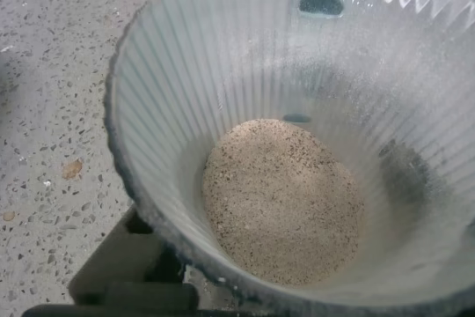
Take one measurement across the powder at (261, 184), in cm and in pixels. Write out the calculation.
Physical size ~ 8.7 cm
Endpoints: (219, 139), (339, 268)
Apparent size = sqrt((339 - 219)**2 + (268 - 139)**2) = 176 px
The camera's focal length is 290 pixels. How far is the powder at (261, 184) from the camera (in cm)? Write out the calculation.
Distance = focal length * physical size / apparent size = 290 * 8.7 / 176 = 14.3 cm
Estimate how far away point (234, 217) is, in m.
0.14
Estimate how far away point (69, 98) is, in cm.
17.4
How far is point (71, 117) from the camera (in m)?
0.17
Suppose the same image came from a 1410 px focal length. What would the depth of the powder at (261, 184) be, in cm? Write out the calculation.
Distance = focal length * physical size / apparent size = 1410 * 8.7 / 176 = 69.7 cm
